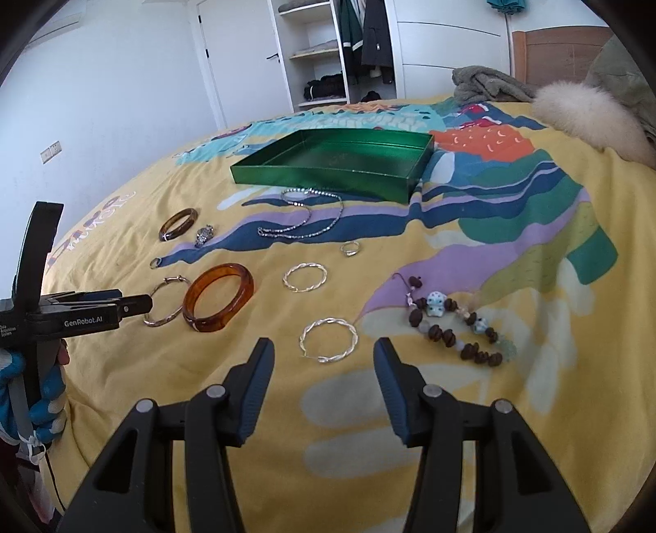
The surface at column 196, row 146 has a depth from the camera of 87 centimeters.
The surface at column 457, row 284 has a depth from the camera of 18 centimeters.
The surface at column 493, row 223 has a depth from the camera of 22 centimeters.
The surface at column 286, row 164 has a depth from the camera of 43 centimeters.
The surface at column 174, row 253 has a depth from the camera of 30 centimeters.
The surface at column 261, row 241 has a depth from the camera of 27 centimeters.
